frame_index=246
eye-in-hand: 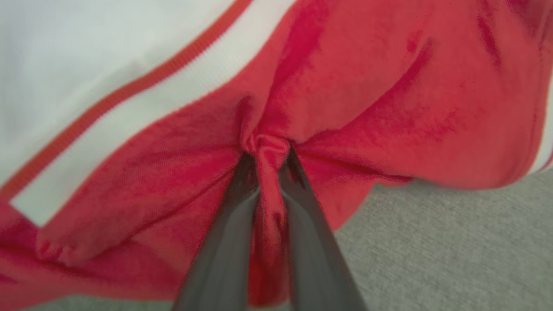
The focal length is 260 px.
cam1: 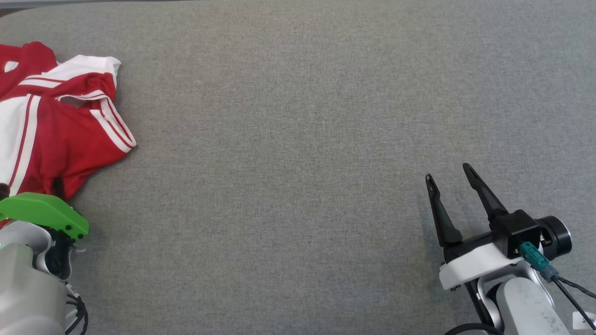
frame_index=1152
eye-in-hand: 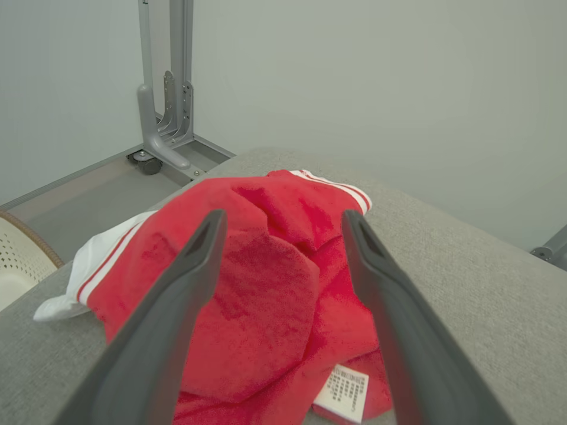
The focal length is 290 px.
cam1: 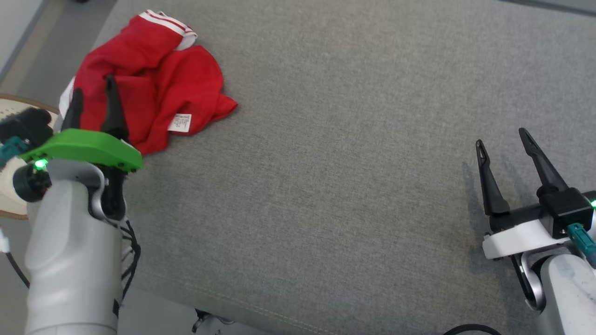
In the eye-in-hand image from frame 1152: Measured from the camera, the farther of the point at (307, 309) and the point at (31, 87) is the point at (31, 87).
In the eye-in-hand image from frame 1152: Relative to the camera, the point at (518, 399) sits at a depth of 19.1 centimeters.
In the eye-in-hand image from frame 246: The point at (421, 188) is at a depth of 10.9 centimeters.
